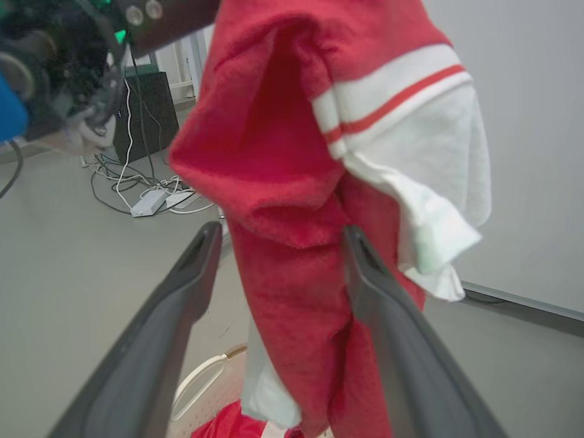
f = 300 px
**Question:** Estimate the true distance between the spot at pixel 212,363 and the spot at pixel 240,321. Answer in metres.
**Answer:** 0.274 metres

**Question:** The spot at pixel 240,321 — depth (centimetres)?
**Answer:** 69.3 centimetres

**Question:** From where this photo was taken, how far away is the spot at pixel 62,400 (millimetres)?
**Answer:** 536 millimetres

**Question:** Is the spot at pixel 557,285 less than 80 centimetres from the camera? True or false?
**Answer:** true

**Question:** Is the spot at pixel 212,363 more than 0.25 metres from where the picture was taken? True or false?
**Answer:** true

